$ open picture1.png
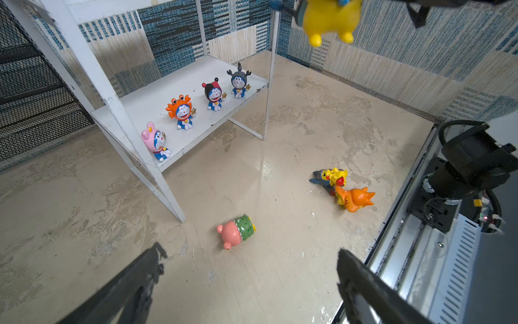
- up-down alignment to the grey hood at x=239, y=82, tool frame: Up: 5.2 cm.
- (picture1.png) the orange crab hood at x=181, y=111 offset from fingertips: Left: 9.8 cm; up: 2.2 cm; forward: 21.3 cm.
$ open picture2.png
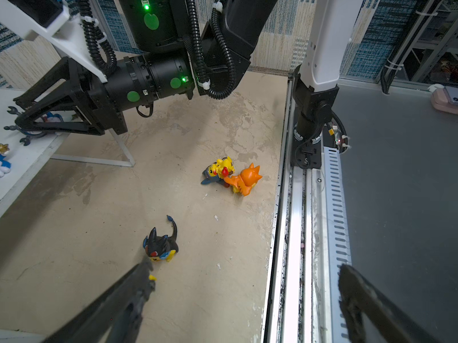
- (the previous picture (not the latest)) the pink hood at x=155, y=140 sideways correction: Left: 11.7 cm.
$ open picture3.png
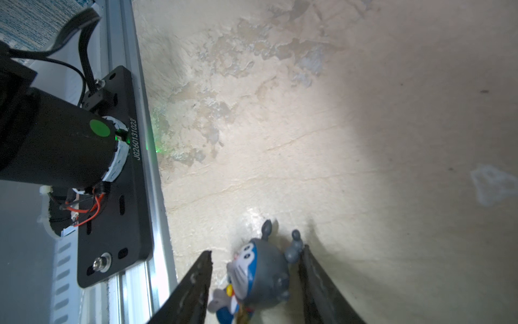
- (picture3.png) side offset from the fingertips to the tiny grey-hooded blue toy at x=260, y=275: Right: 0.3 cm.
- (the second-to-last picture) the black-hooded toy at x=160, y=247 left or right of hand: Left.
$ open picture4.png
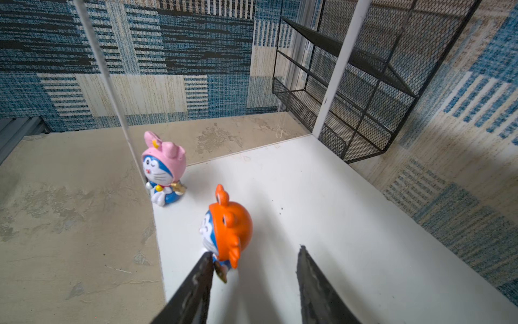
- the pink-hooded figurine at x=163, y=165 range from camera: 12.2 cm.
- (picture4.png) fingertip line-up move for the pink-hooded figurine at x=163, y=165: Left: 6.0 cm; up: 2.9 cm.
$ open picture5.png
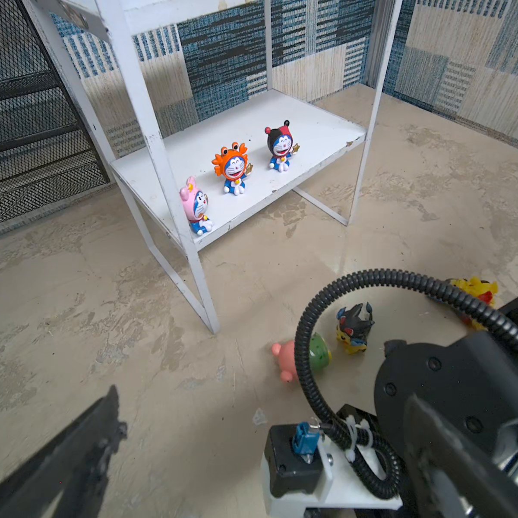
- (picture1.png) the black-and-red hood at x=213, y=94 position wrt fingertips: Left: 5.4 cm; up: 3.9 cm; forward: 25.3 cm.
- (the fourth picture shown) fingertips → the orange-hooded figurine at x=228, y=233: 2.2 cm.
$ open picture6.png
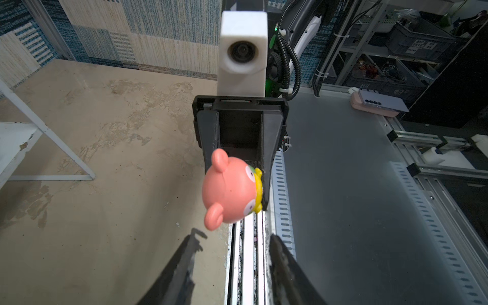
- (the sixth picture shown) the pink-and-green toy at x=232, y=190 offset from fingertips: Left: 0.0 cm; up: 2.0 cm; forward: 2.0 cm.
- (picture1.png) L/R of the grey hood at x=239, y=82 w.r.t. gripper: Left.
